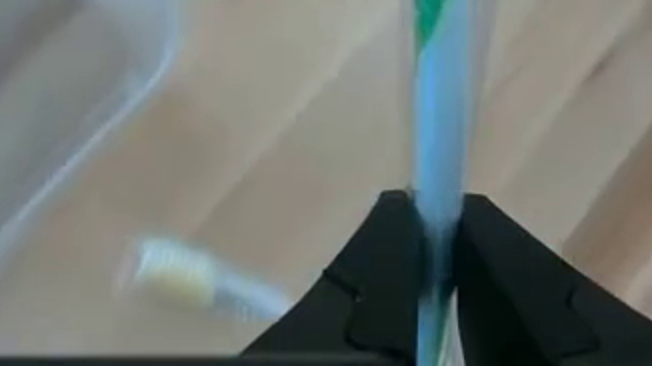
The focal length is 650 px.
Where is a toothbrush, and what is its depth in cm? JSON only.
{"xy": [181, 271], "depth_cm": 25.1}
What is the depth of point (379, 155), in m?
0.277
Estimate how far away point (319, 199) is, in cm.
26.9
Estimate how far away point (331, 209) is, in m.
0.270
